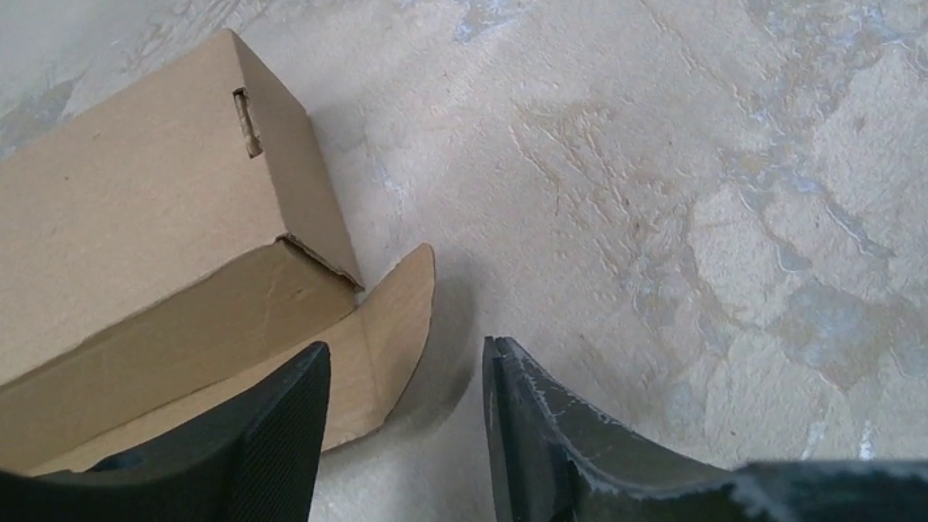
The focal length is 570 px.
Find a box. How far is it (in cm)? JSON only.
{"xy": [130, 263], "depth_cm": 16.6}
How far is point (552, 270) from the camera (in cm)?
18.3
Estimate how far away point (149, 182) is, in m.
0.178
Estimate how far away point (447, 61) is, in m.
0.231
